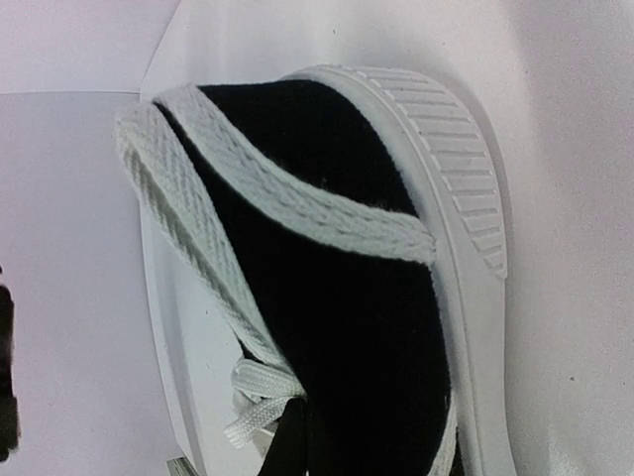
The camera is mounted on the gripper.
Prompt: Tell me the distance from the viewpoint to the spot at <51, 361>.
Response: 17.7 in

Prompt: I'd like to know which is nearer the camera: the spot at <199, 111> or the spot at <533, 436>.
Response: the spot at <199, 111>

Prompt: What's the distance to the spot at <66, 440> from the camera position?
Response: 17.4 in

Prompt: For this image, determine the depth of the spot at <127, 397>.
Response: 20.9 in

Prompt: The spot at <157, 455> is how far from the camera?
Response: 21.6 in

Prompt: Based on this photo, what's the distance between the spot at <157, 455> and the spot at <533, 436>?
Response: 28.1 in

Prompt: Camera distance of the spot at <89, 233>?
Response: 20.3 in

